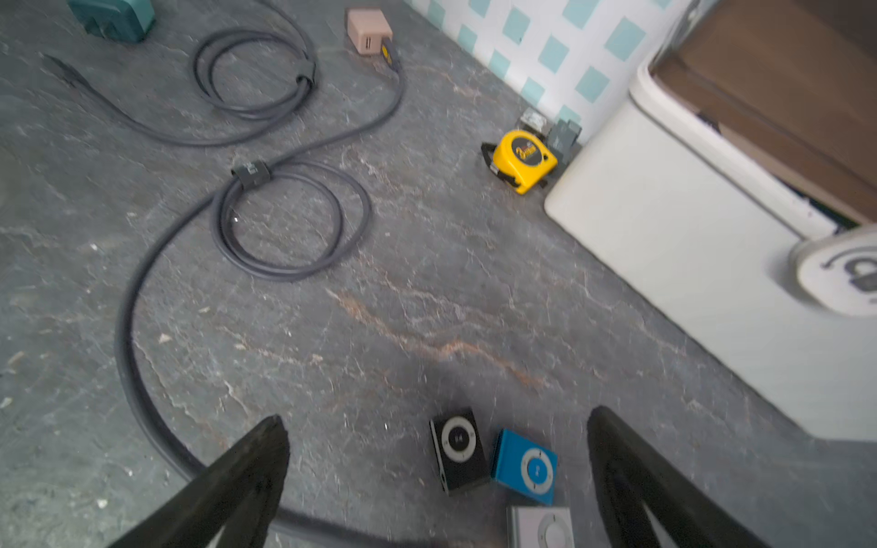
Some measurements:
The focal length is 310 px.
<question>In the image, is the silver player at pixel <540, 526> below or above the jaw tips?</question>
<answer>Below.</answer>
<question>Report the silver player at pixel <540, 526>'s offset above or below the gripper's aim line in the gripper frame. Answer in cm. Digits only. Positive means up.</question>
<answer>-12.5</answer>
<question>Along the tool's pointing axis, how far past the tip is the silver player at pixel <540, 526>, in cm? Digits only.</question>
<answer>3.7</answer>
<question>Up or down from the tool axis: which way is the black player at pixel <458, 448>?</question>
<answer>down</answer>
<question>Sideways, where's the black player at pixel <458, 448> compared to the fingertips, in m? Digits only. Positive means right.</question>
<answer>0.015</answer>
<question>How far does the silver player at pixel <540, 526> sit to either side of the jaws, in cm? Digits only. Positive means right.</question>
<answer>6.4</answer>
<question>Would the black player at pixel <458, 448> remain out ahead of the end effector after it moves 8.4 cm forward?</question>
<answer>No.</answer>
